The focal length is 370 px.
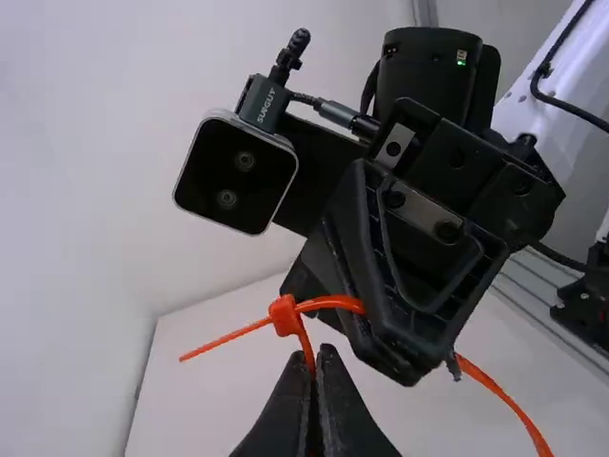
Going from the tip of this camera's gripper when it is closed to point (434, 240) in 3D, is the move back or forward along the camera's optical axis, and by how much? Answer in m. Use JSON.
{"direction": "forward", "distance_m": 0.038}

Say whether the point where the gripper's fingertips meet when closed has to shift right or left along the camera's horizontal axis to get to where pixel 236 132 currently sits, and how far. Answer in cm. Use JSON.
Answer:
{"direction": "left", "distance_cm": 3.0}

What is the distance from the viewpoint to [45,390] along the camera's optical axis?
50.0cm

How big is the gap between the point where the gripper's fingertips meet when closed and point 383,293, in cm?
2.6

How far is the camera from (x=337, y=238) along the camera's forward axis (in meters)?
0.127

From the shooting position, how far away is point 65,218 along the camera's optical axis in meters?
0.706

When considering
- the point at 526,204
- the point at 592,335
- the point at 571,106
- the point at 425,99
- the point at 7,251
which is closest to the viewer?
the point at 526,204

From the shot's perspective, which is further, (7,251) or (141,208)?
(141,208)

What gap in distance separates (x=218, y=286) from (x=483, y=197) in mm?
867

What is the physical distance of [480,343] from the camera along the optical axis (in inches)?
22.79

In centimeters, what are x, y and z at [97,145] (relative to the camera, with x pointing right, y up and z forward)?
(-44.2, 17.8, 75.6)

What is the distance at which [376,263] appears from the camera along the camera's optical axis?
0.324 feet

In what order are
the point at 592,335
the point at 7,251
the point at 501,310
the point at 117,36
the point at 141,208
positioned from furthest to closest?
the point at 141,208, the point at 117,36, the point at 501,310, the point at 7,251, the point at 592,335

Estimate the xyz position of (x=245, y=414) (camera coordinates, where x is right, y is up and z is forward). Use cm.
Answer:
(-10.5, -28.8, 58.3)

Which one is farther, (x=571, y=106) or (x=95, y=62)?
(x=95, y=62)

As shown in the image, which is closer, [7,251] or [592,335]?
[592,335]

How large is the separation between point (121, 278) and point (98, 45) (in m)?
0.481

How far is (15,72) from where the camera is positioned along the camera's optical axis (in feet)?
2.231

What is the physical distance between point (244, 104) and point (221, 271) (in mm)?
813

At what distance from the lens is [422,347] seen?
7.8 cm

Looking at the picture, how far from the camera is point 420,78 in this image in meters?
0.208

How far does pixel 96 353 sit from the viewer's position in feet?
2.107

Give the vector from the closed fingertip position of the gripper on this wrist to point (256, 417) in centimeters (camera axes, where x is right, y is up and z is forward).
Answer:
(-8.8, -25.2, 47.7)

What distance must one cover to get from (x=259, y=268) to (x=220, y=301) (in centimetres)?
12.5

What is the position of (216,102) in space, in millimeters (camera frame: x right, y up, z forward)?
(-202, 272, 776)

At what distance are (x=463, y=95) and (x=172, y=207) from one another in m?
0.746

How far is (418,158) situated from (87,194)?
82.8cm
